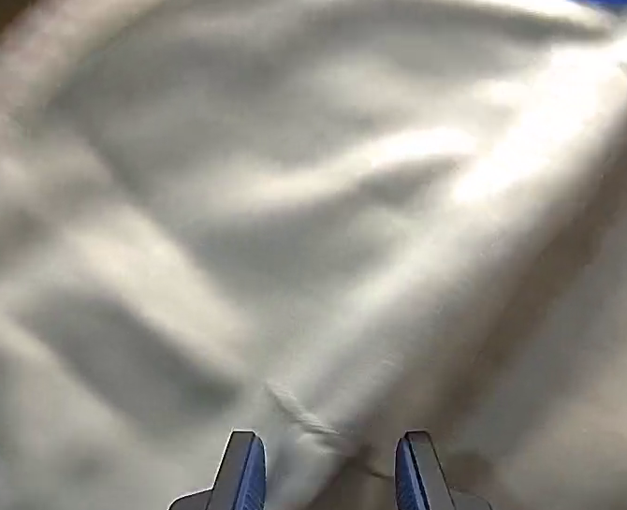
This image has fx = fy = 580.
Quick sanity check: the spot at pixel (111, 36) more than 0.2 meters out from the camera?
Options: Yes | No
Yes
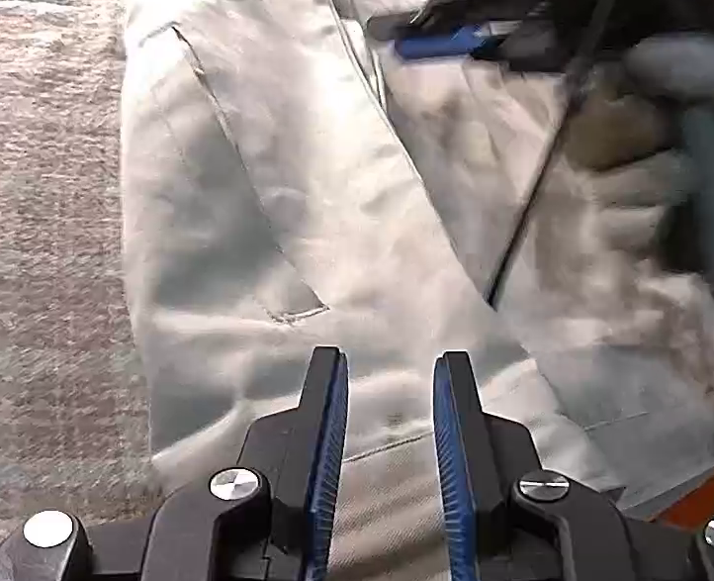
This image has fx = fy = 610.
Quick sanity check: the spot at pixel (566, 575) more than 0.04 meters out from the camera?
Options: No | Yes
Yes
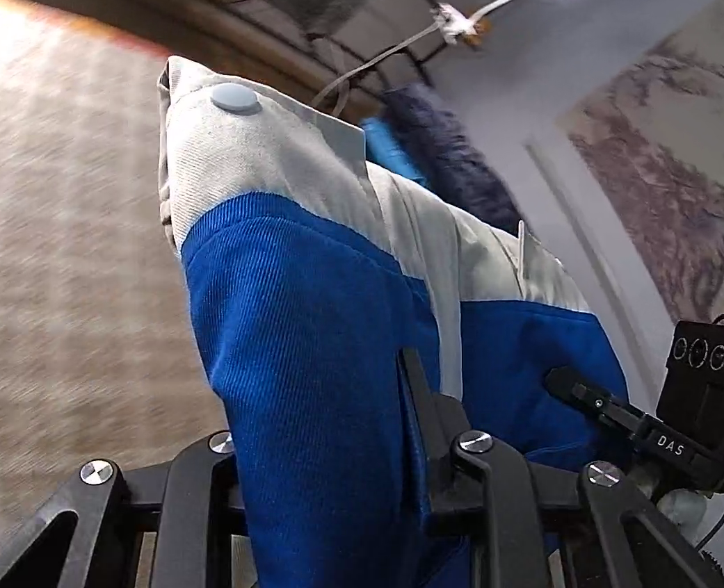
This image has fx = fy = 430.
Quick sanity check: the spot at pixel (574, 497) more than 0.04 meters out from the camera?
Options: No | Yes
Yes
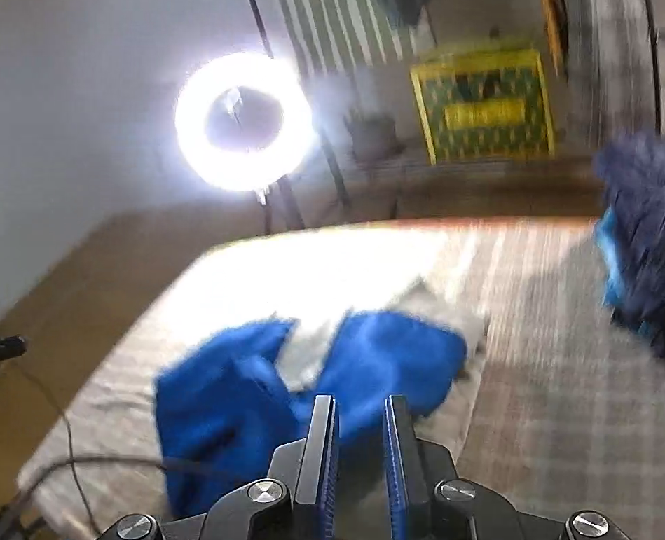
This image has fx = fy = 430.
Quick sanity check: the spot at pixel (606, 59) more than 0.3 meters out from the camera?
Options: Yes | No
Yes
